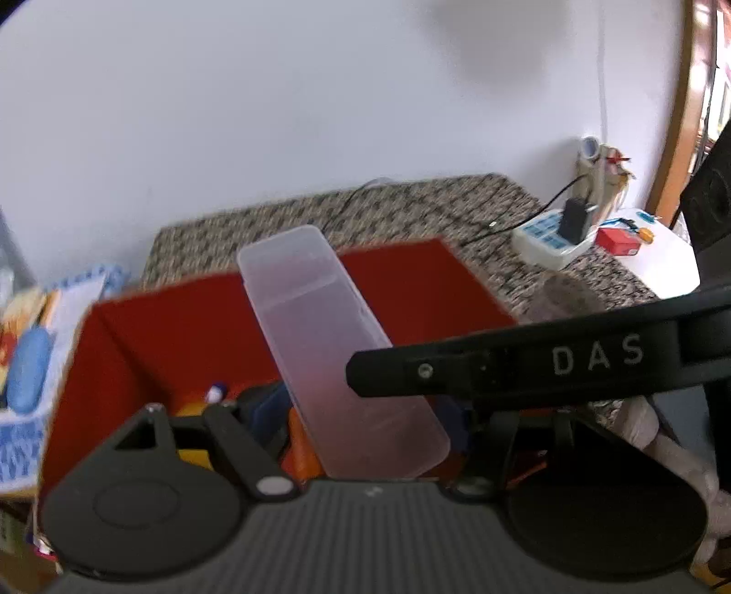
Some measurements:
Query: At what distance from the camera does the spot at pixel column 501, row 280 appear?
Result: Roughly 16.9 inches from the viewpoint.
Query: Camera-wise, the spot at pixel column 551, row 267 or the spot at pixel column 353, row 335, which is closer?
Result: Should be the spot at pixel column 353, row 335.
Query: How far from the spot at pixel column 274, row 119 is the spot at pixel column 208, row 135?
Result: The distance is about 4.7 inches.
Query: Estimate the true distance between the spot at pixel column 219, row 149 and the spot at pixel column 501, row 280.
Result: About 19.9 inches apart.
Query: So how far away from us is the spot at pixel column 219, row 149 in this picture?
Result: Somewhere near 19.9 inches.
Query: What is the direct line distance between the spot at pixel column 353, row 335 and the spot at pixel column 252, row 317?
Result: That's roughly 6.0 inches.
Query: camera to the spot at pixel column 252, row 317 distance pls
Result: Roughly 10.3 inches.
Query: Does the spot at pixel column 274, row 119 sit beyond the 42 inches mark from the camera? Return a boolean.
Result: False
